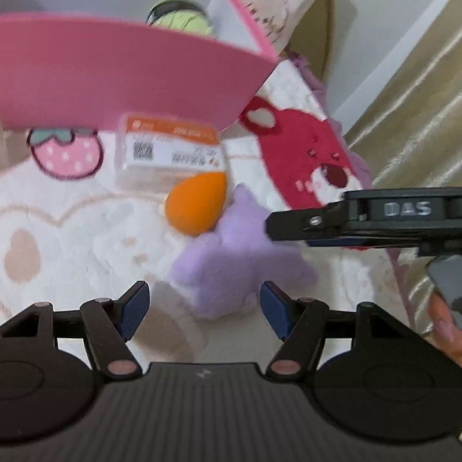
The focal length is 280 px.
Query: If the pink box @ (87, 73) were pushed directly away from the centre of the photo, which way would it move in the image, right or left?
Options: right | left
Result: left
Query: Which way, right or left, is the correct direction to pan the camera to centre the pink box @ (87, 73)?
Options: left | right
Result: left
